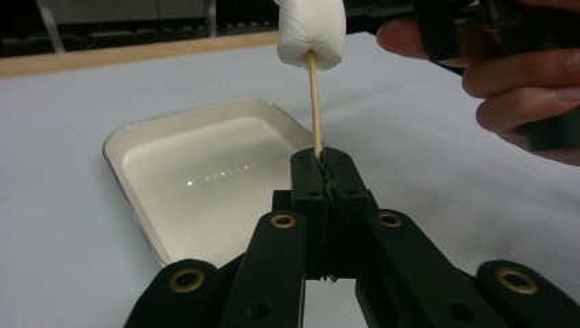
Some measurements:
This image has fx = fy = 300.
Where in the image can you see the white tray? Format: JSON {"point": [205, 164]}
Report the depth value at the white marshmallow at (311, 32). I need it in cm. Format: JSON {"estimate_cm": 11.4}
From where this photo was taken, how far away is pixel (543, 55), in cm? Format: JSON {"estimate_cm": 12.9}
